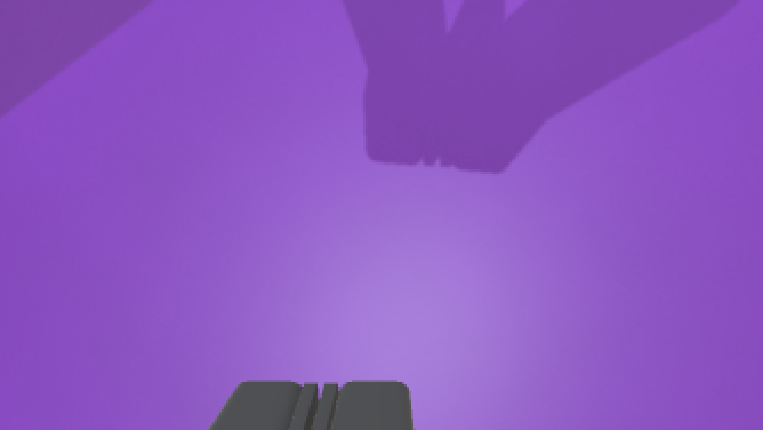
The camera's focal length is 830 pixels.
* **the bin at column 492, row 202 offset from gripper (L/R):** Right by 2.5 cm.
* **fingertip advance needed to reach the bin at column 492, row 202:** 4.7 cm.
